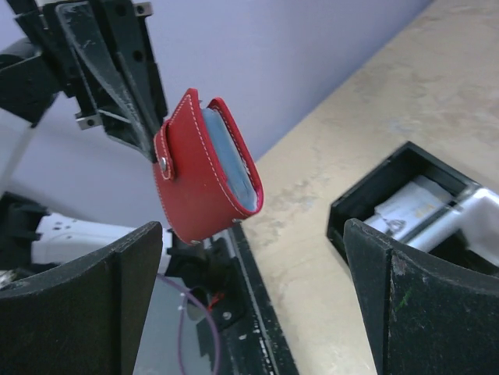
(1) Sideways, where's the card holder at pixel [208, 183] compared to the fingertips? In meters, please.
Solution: left: 0.025
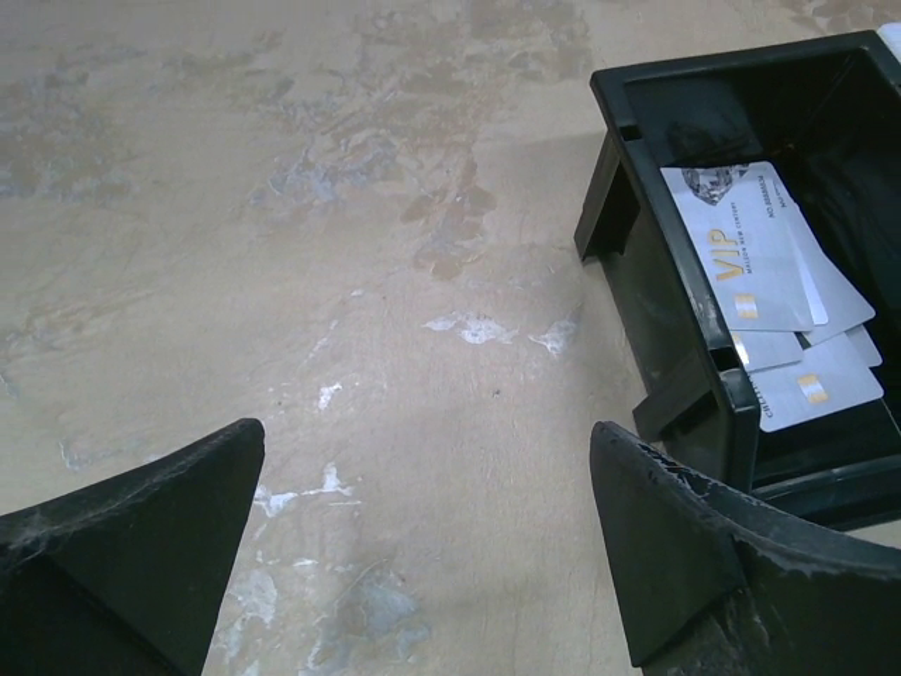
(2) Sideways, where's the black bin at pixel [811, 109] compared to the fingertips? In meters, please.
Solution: right: 0.165
